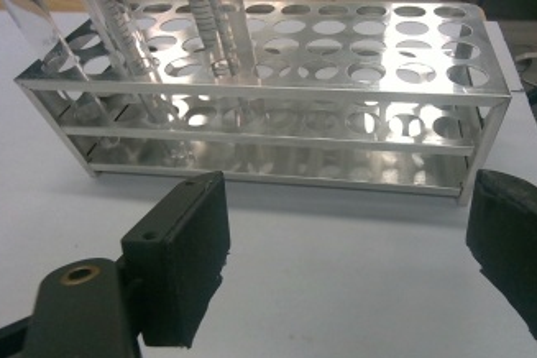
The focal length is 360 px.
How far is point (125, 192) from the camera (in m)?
0.227
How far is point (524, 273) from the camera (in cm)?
8.3
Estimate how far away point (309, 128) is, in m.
0.186
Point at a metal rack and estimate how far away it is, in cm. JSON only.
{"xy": [353, 96], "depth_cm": 16.3}
